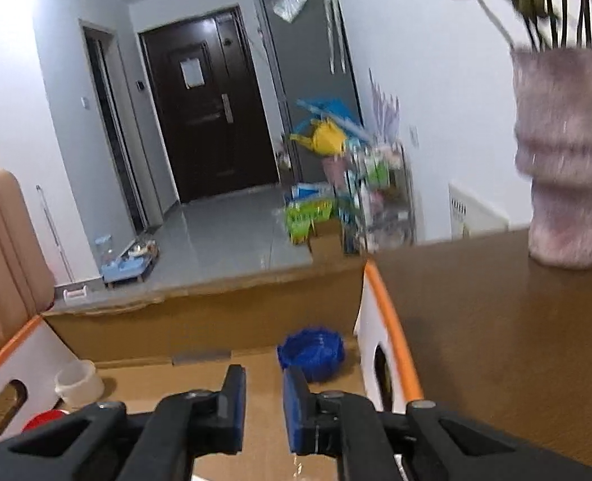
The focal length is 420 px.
What's the 3D distance pixel 115,51 to pixel 224,218? Report lengths in metres. Round it.
Looks like 2.0 m.
What's the 3D distance pixel 385,385 to pixel 65,166? Report lengths in metres. Round it.
Looks like 2.7 m.
What's the 3D distance pixel 360,163 to pixel 135,166? Report lengths in metres. Round it.
Looks like 2.5 m.
Pixel 135,166 is further than pixel 360,163 by how much? Report lengths in metres. Round it.
I'd say 1.8 m.
Could you check if pixel 385,385 is closer to the camera than 0.1 m? (yes/no)
No.
At what distance from the camera does pixel 65,166 appear? Report lengths in metres. Round it.
I'd say 2.4 m.
